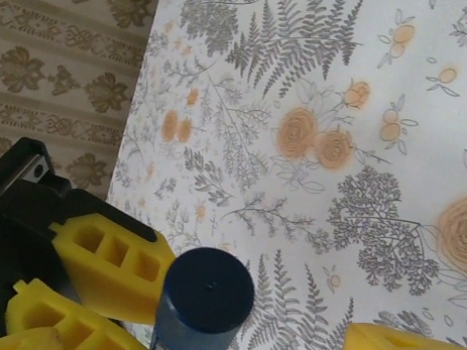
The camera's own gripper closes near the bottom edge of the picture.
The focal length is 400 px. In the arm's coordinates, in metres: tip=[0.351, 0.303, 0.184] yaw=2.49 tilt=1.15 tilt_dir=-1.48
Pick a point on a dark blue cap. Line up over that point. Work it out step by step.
Dark blue cap: pixel (206, 305)
Going straight down, the gripper lands at: (226, 342)
Error right in the picture ≈ -0.005 m
Error up in the picture ≈ 0.009 m
Picture right, in the arm's axes = (cos(yaw), sin(yaw)) = (cos(2.49), sin(2.49)) = (-0.795, 0.606)
Picture up, in the arm's axes = (-sin(yaw), cos(yaw)) = (-0.606, -0.795)
Move = error right × picture right + error up × picture up = -0.005 × (-0.795, 0.606) + 0.009 × (-0.606, -0.795) = (-0.001, -0.010) m
Goal = tip + move = (0.351, 0.303) + (-0.001, -0.010) = (0.350, 0.293) m
Distance to move = √((-0.001)² + (-0.010)²) = 0.010 m
Already lined up (within 0.02 m)? 0.010 < 0.02, so yes
